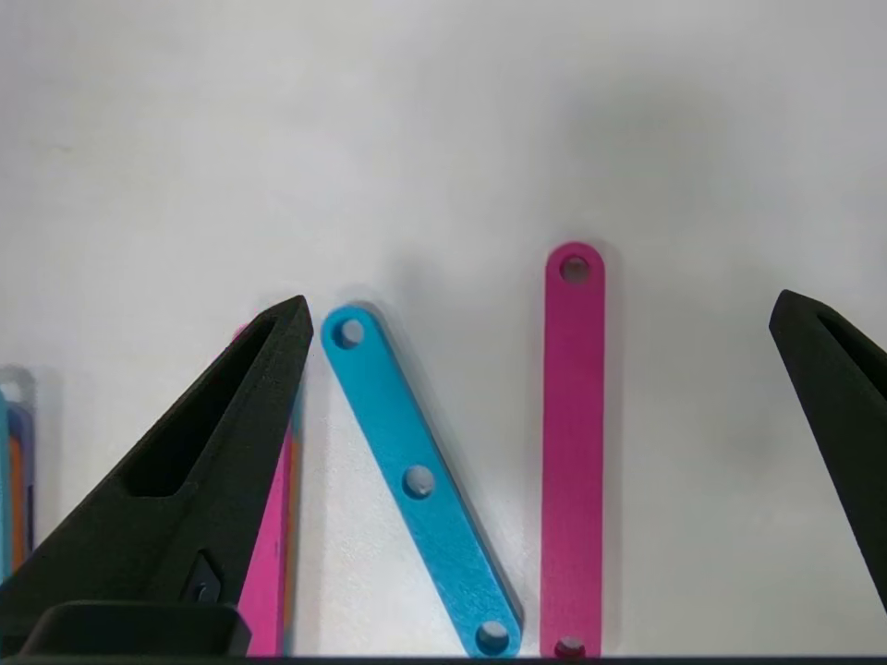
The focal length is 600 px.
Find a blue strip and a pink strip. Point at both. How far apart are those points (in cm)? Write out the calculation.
Blue strip: at (467, 583), depth: about 17.6 cm
Pink strip: at (575, 273), depth: about 18.2 cm
Gap across the image: about 9.7 cm
Depth gap = 18.2 - 17.6 = 0.6 cm
Distance = sqrt(gap across the image^2 + depth gap^2) = sqrt(9.7^2 + 0.6^2) = 9.7 cm
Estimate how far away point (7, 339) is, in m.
0.203
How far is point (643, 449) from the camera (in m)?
0.180
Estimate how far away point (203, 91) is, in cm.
20.1
